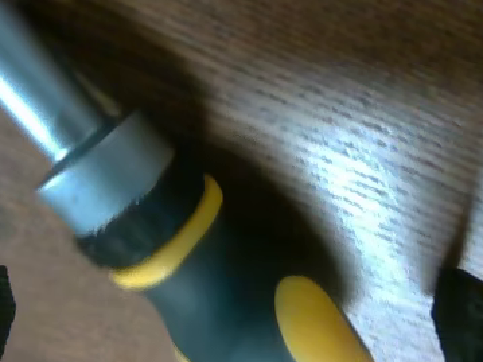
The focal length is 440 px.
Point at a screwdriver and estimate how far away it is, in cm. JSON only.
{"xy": [254, 320], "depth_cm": 7.3}
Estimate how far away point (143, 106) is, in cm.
8.3
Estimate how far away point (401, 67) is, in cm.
7.3
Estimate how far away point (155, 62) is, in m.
0.08
